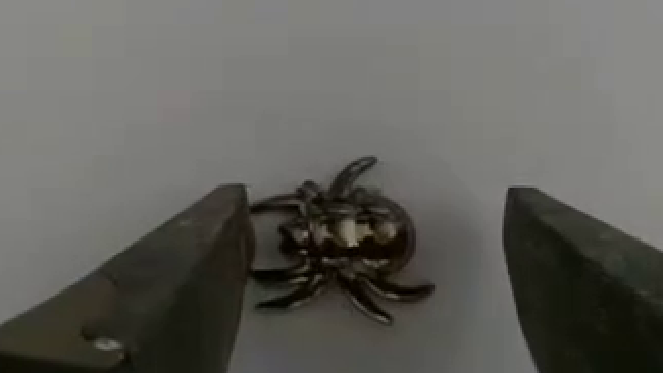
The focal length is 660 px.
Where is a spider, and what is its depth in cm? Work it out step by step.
Location: (349, 229)
Edge pixels: (270, 284), (413, 224)
Size in the image = √((413 − 270)² + (284 − 224)²) = 155 px
Actual size ≈ 2.4 cm
Depth = focal length × actual size ÷ size in the image = 660 × 2.4 ÷ 155 = 10.2 cm
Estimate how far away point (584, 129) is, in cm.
11.1
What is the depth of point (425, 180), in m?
0.106
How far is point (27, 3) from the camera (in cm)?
10.6
